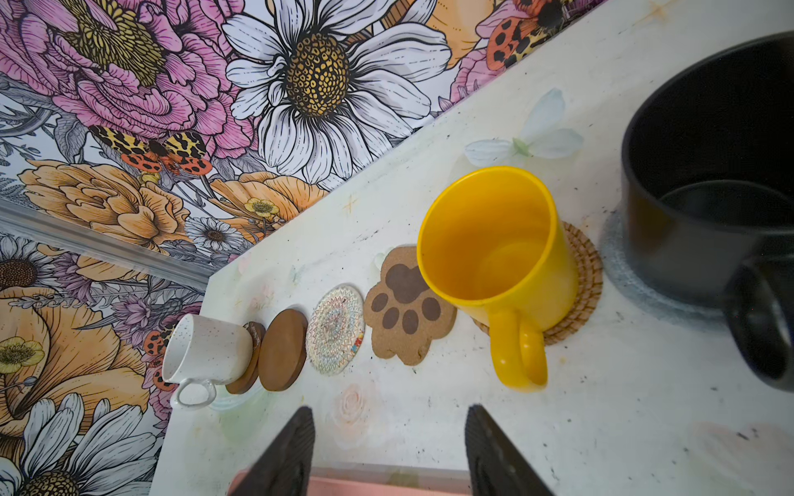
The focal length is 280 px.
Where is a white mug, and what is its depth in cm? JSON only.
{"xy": [211, 346], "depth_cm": 39.5}
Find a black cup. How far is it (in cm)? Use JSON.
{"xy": [709, 135], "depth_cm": 14.5}
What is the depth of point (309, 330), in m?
0.39
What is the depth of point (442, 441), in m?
0.23
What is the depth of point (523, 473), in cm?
6.5
